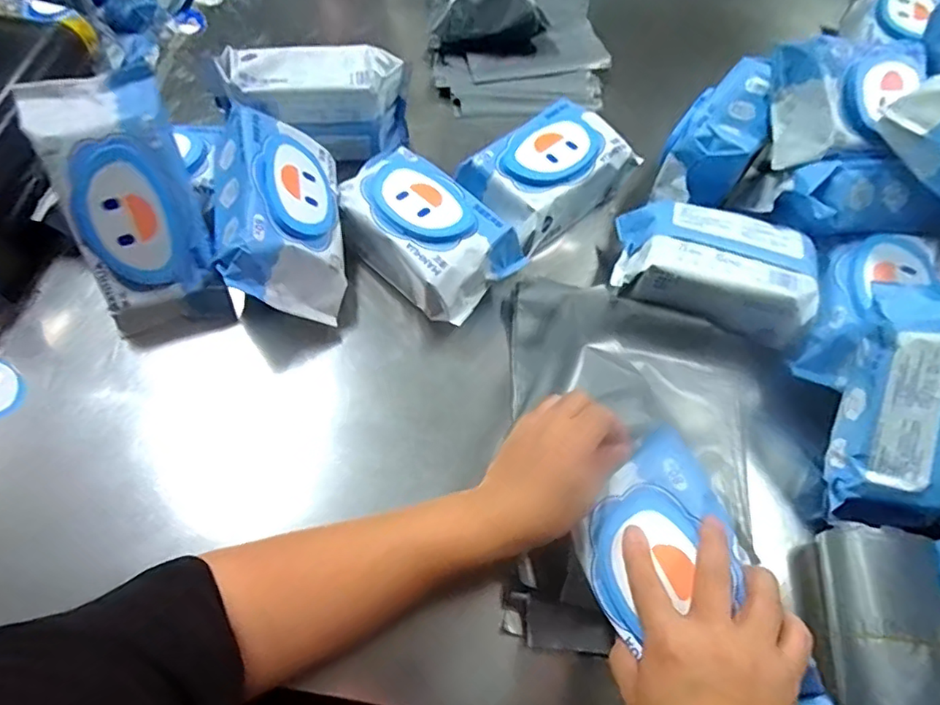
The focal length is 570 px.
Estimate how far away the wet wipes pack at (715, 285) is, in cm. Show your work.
Edges: (614, 230), (818, 302)
Actual span ~ 20.8 cm
Apparent span = sqrt((818 - 614)**2 + (302 - 230)**2) = 216 px
Depth = focal length * actual span / apparent span = 570 * 20.8 / 216 = 54.9 cm
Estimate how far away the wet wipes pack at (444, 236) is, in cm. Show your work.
Edges: (344, 181), (480, 301)
Actual span ~ 17.9 cm
Apparent span = sqrt((480 - 344)**2 + (301 - 181)**2) = 181 px
Depth = focal length * actual span / apparent span = 570 * 17.9 / 181 = 56.4 cm
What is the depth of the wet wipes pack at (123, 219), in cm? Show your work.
Edges: (77, 78), (170, 331)
Actual span ~ 23.1 cm
Apparent span = sqrt((170 - 77)**2 + (331 - 78)**2) = 270 px
Depth = focal length * actual span / apparent span = 570 * 23.1 / 270 = 48.8 cm
